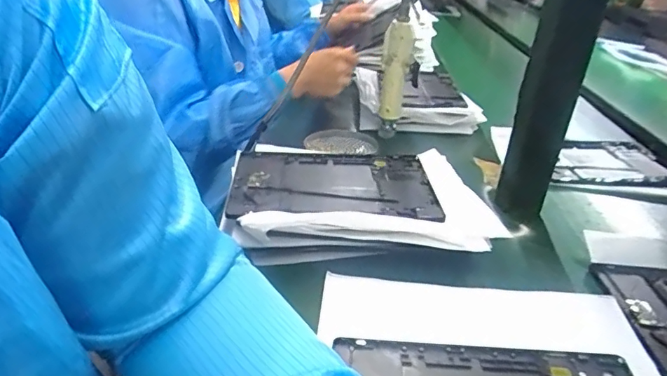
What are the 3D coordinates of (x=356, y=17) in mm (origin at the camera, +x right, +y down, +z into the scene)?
(47, -355, 1012)

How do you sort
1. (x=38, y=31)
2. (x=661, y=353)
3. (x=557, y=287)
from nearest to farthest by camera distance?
(x=38, y=31) < (x=661, y=353) < (x=557, y=287)

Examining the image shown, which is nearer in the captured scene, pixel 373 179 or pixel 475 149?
pixel 373 179

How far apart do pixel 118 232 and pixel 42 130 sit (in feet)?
0.246

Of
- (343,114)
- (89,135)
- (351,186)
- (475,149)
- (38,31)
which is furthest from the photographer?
(343,114)

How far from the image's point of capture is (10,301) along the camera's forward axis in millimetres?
219

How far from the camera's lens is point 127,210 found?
279mm

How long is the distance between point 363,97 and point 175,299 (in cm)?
63.7

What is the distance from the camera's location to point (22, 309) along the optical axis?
8.91 inches

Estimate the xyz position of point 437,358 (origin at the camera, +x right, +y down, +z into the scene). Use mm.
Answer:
(85, 140, 398)

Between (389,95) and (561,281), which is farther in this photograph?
(389,95)

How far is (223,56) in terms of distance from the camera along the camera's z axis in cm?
77.0

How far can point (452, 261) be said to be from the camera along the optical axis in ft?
1.601

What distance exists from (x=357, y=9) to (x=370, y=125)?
295 millimetres

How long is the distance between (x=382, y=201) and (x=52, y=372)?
369mm

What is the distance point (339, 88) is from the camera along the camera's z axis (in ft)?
2.524

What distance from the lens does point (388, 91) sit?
71.4 centimetres

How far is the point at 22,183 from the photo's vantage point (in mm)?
236

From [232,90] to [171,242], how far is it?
1.540ft

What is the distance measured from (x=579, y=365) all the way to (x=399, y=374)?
0.481ft

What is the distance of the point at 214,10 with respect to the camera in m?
0.764

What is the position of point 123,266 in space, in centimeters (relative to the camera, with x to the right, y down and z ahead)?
(-12.6, 4.7, 29.2)

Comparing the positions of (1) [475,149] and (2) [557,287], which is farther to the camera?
(1) [475,149]
